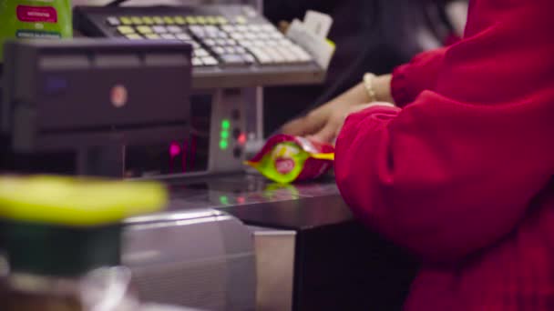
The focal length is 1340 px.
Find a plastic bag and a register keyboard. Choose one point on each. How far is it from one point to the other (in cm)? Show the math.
Plastic bag: pixel (292, 159), depth ≈ 202.3 cm
Register keyboard: pixel (210, 41), depth ≈ 201.7 cm
Difference across the image ≈ 21.7 cm
Depth difference = 202.3 − 201.7 = 0.6 cm
Straight-line distance = √(difference across the image² + depth difference²) = √(21.7² + 0.6²) = 21.7 cm
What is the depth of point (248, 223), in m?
1.713
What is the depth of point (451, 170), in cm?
164.6
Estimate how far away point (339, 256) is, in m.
1.768
